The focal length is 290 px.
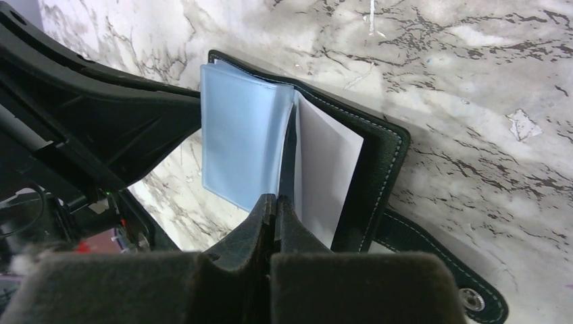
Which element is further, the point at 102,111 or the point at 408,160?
the point at 102,111

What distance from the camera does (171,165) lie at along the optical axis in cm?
30.1

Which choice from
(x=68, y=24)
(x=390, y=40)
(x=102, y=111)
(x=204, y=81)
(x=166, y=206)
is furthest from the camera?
(x=68, y=24)

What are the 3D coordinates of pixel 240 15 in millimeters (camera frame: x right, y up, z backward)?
(-30, 93, -182)

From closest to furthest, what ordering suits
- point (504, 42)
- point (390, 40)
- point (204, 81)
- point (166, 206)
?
point (504, 42), point (390, 40), point (204, 81), point (166, 206)

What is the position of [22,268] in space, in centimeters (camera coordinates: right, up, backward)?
(-30.5, -12.0, -33.4)

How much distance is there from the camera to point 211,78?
18.0cm

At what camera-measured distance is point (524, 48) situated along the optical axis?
0.101m

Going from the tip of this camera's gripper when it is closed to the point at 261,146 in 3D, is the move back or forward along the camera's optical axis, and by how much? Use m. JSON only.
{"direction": "forward", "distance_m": 0.030}

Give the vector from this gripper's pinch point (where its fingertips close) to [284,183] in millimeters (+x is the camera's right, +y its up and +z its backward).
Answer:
(3, 7, -25)

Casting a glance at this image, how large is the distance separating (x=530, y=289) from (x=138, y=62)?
0.335 meters

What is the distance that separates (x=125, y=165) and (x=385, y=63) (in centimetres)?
16.4

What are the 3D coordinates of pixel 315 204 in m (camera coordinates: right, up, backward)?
(0.017, -0.025, -0.180)

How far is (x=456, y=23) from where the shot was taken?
112 mm

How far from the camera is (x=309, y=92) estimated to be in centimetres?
16.1

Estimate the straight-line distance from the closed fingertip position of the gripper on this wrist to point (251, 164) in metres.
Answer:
0.046

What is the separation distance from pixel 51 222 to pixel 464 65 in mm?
451

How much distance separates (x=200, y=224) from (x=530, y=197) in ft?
0.870

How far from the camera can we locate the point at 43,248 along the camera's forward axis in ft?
1.136

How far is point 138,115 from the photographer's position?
0.175 metres

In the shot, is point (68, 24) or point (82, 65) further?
point (68, 24)

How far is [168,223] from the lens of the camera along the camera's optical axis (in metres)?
0.351

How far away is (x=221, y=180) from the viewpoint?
8.00 inches

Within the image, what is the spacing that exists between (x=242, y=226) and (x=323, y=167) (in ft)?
0.260

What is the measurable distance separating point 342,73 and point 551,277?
0.123 metres

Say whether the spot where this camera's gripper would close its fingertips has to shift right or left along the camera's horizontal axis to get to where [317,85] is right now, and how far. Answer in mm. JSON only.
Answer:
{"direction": "right", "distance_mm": 21}

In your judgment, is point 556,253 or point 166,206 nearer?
point 556,253
